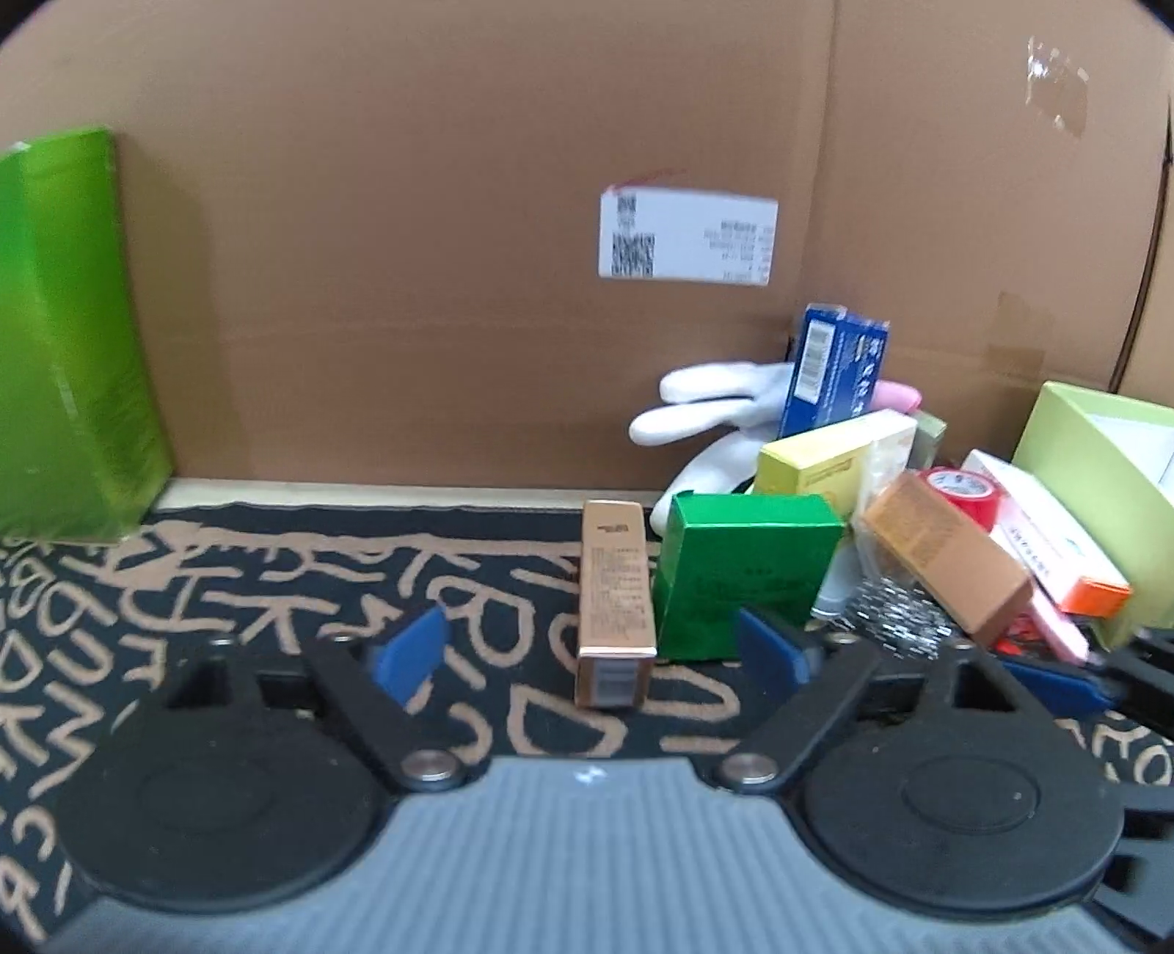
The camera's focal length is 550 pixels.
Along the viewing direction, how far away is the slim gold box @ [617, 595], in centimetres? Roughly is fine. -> approx. 18 centimetres
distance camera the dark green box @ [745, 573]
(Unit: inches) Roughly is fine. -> approx. 7 inches
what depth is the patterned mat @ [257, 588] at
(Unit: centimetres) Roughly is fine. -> approx. 20 centimetres
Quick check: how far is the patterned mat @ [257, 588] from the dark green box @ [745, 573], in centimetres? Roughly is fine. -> approx. 20 centimetres
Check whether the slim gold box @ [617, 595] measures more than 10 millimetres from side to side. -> yes
